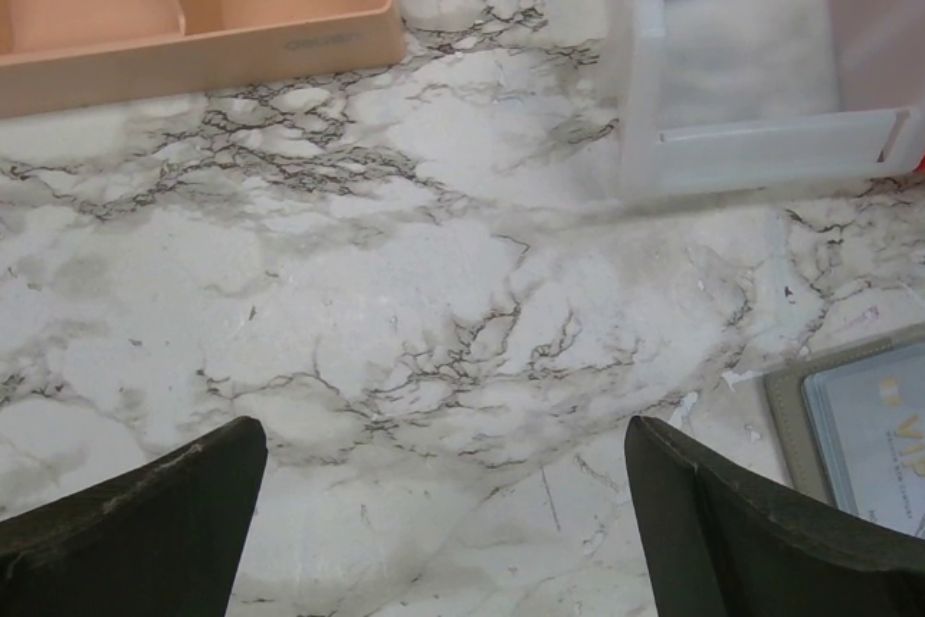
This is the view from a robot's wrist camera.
On which side of the gripper's jaws does the thin silvery-white card at x=889, y=396 appear in the photo, left or right? -> right
In the camera image, which side of the gripper is the white bin at x=770, y=92 on: left or right? -> right
Determine whether the thin silvery-white card at x=889, y=396 is down or up from the white bin at x=770, y=92 in the image. -> down
